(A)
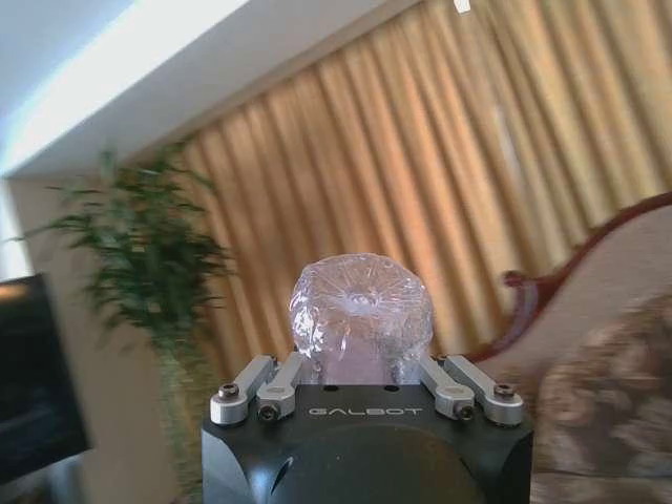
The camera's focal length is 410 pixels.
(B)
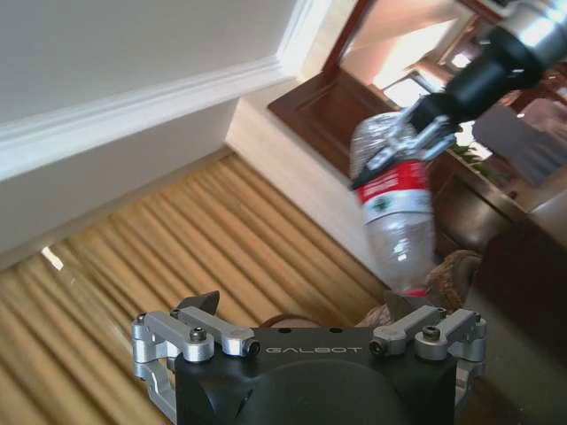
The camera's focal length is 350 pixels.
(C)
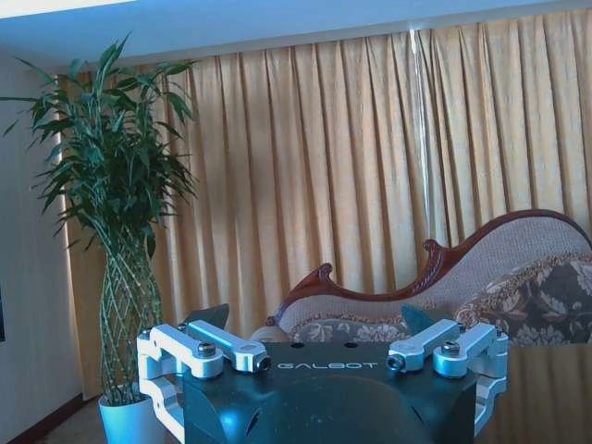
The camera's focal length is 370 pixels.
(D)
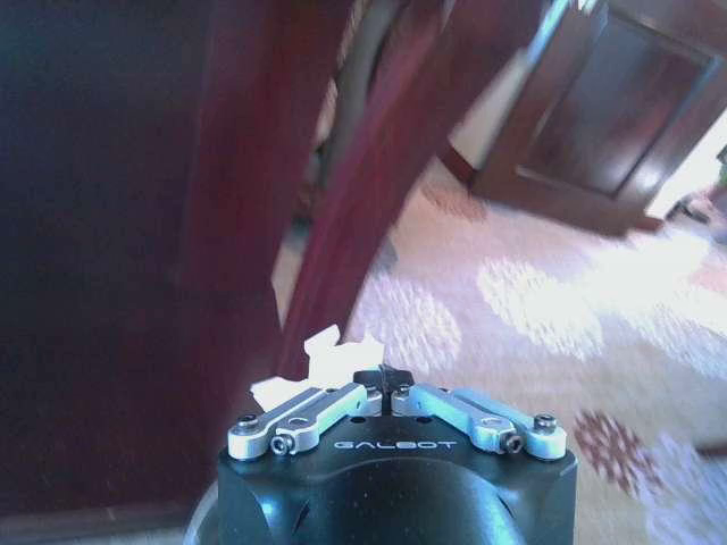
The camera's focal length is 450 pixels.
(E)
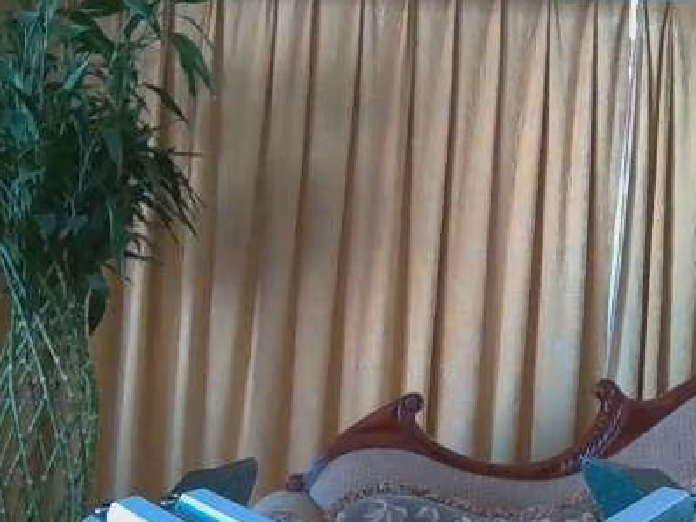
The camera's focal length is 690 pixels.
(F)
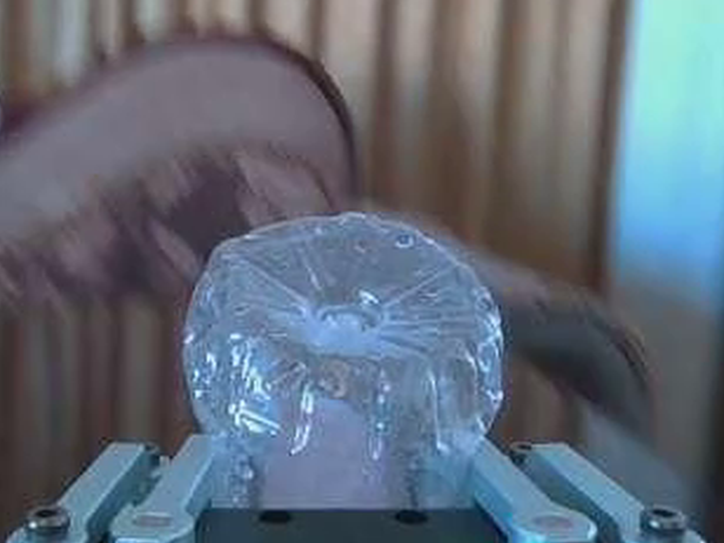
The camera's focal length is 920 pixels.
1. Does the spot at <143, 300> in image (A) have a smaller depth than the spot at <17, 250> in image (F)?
No
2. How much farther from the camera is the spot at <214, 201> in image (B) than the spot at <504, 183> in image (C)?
0.48 m
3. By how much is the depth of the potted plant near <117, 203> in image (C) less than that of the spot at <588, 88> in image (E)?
0.78 m
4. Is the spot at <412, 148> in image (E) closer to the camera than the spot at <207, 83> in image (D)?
No
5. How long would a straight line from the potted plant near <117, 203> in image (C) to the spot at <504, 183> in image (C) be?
Around 2.37 m
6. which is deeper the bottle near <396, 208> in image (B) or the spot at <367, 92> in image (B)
The spot at <367, 92> in image (B)
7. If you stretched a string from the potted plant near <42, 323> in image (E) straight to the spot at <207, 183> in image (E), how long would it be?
Around 0.92 m
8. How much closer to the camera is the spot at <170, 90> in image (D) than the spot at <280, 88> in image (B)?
2.17 m
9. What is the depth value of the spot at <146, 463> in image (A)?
Around 2.58 m
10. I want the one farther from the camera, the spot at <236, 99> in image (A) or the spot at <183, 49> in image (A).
The spot at <236, 99> in image (A)
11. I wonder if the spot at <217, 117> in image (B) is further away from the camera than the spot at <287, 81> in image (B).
No
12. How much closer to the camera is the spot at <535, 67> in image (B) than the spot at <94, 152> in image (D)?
0.28 m
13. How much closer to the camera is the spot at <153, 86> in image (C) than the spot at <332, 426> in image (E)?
0.57 m
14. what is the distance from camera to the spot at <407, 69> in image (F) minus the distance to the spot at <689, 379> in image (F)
Around 0.45 m
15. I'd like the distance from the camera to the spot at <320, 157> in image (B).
Around 2.28 m
